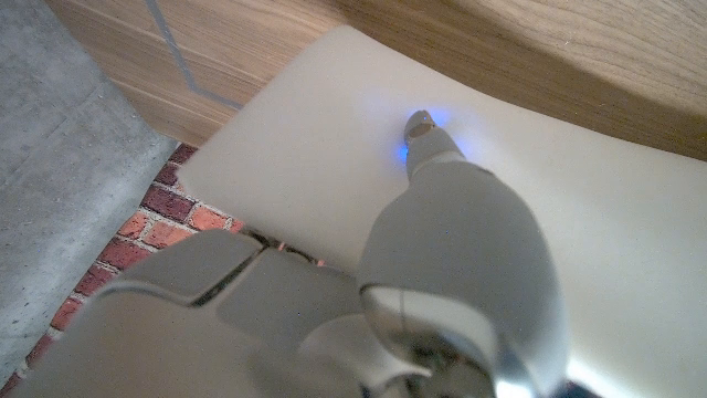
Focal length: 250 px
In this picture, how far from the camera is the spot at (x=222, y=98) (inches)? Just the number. 19
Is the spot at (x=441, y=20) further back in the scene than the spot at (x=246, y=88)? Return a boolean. false
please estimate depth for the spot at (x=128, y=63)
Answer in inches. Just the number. 18
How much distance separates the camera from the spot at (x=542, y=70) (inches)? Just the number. 11
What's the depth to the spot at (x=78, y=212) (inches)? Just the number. 23
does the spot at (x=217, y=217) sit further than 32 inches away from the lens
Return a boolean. false
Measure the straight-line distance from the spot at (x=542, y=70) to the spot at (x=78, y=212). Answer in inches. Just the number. 36
